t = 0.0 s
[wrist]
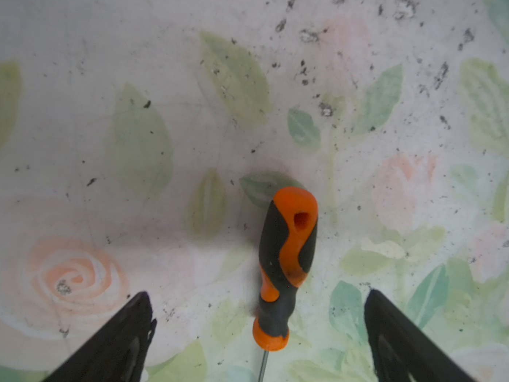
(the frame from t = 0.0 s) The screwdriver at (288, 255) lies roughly 2 cm from the fingertips.
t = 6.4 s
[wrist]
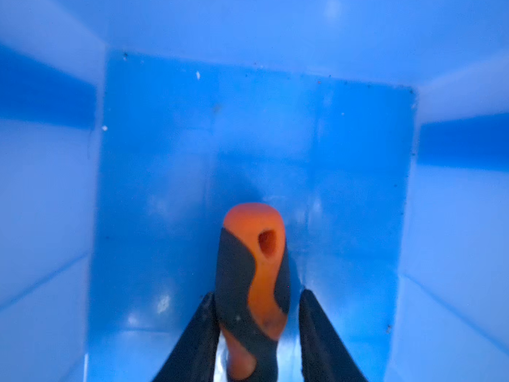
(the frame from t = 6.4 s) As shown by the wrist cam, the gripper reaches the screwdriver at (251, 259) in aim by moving up.
